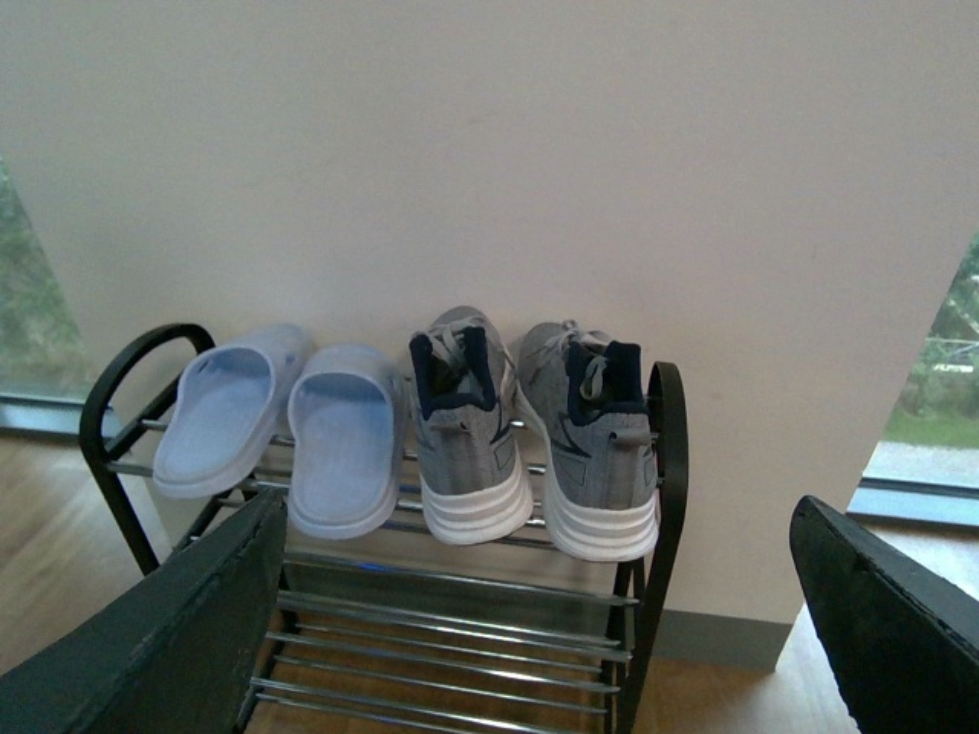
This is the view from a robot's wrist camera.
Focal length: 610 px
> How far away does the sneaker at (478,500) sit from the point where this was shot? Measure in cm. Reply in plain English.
I'd estimate 42.4 cm.
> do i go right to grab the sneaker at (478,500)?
nope
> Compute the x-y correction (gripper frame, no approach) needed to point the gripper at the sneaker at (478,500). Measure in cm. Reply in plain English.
The gripper should go 1.7 cm to the left and 21.9 cm down.
